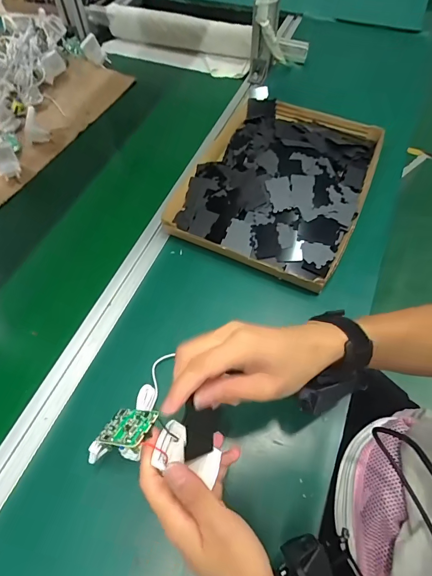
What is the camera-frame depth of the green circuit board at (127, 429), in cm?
29.6
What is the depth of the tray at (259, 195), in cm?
55.5
